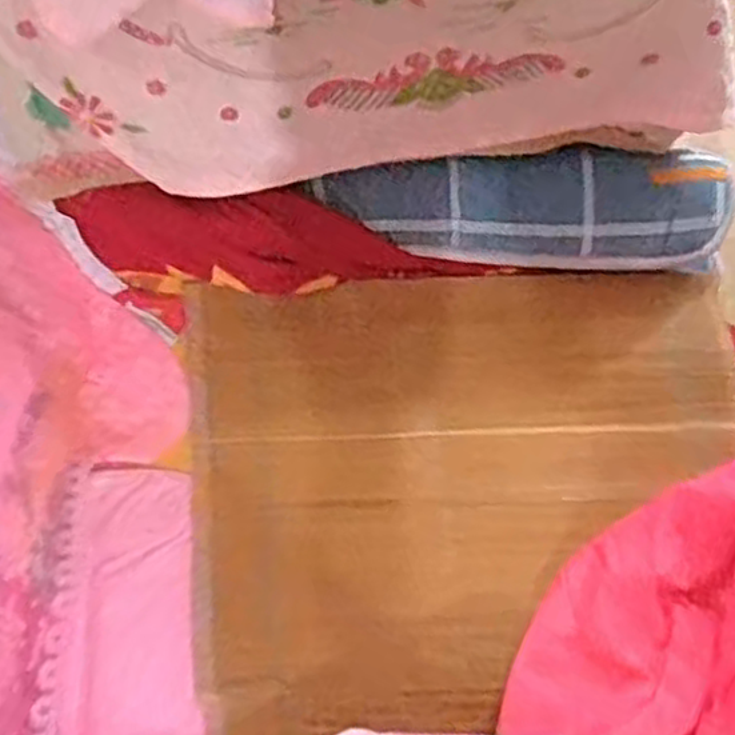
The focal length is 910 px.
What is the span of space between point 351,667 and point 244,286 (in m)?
0.32

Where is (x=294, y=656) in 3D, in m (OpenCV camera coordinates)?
(-0.055, 0.221, 0.744)

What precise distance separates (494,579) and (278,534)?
18.2 cm

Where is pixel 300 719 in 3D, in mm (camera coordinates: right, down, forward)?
(-49, 262, 730)

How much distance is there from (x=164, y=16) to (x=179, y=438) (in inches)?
14.35

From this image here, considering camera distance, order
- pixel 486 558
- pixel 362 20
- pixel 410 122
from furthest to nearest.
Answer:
pixel 486 558 > pixel 410 122 > pixel 362 20

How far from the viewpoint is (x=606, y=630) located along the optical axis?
0.72m

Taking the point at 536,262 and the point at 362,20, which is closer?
the point at 362,20

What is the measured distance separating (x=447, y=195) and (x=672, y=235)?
20.3cm

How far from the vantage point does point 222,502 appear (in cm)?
78.0

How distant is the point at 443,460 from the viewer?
789 mm

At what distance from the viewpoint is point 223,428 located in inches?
31.29

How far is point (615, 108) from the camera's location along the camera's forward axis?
70.9 cm

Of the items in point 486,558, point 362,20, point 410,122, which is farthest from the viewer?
point 486,558

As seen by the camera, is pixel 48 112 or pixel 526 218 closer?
pixel 48 112

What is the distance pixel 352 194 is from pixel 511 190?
0.453 feet

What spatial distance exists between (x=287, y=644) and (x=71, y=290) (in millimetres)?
333

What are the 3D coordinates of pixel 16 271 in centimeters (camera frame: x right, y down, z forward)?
(-27.0, -7.7, 71.0)

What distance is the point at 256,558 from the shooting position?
0.77 metres

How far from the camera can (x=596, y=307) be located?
2.611 feet

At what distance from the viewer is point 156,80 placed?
65.1 cm

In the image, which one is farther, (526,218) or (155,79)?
(526,218)

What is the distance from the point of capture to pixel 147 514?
0.80 meters
